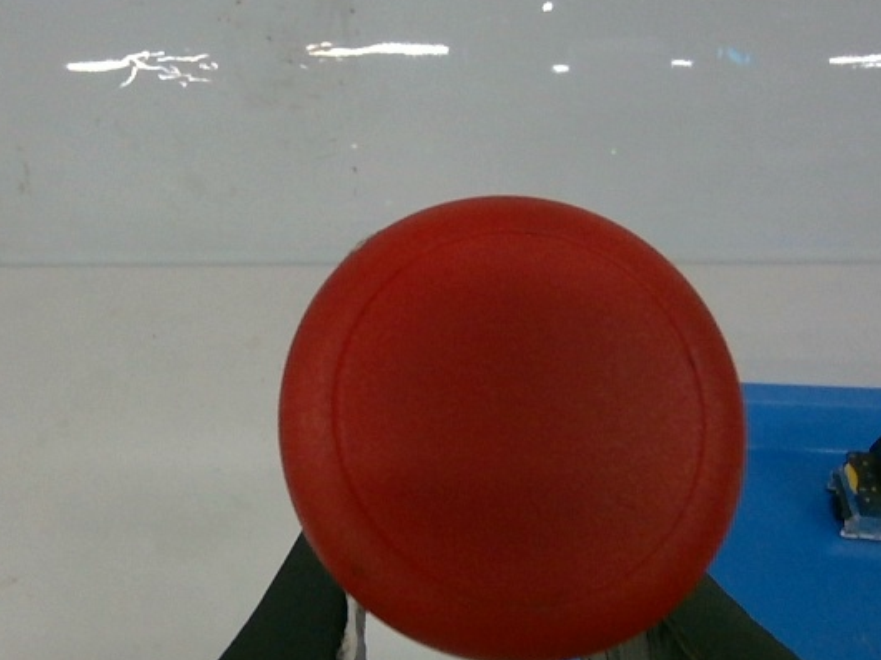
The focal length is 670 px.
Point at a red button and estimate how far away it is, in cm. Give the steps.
Pixel: (511, 429)
Endpoints: (280, 430), (745, 430)
Size in the image = 745 - 280 = 465 px
Real size: about 4.4 cm
Distance from the camera = focal length * real size / size in the image = 670 * 4.4 / 465 = 6.3 cm
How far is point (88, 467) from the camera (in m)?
0.413
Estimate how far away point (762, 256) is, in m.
0.494
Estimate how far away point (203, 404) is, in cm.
44.0
